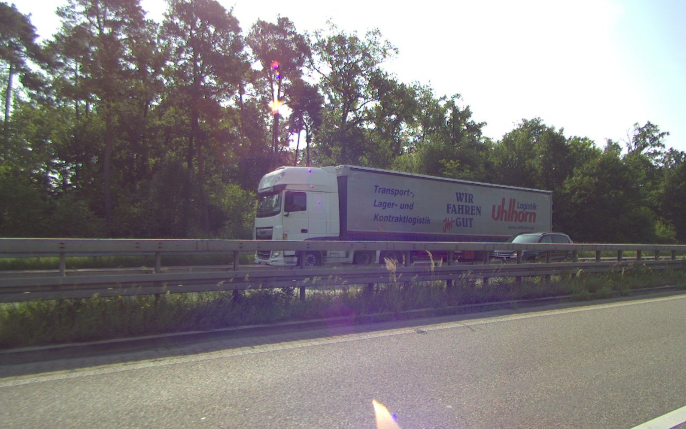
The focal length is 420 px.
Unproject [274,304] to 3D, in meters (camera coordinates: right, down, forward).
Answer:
(-1.13, 1.43, 6.90)

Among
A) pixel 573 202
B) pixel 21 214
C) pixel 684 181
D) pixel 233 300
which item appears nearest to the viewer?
pixel 233 300

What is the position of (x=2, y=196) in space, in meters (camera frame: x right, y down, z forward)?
(-26.38, -1.34, 31.98)

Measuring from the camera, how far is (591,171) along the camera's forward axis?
5779 cm

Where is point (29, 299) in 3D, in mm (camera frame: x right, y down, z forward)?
(-3947, 1021, 5149)

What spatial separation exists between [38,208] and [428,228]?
2722 centimetres

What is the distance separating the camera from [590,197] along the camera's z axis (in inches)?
2250

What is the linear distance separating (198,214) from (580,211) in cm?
5085

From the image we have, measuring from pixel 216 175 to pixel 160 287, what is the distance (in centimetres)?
3564

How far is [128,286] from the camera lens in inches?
240

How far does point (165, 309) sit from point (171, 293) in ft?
3.94

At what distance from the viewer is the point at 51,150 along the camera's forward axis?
39.1 meters

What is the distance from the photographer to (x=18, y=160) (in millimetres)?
31393

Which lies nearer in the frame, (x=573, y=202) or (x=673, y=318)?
(x=673, y=318)

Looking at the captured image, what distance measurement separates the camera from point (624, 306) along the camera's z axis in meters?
9.34

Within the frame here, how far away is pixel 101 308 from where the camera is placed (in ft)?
19.5

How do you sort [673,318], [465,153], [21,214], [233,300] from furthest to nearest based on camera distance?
[465,153] → [21,214] → [673,318] → [233,300]

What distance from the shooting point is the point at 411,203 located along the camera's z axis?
1834 centimetres

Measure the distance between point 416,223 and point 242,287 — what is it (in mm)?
11754

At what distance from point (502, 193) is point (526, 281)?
455 inches

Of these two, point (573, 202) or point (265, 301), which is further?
point (573, 202)

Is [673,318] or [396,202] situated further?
[396,202]

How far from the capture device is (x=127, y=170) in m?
53.0
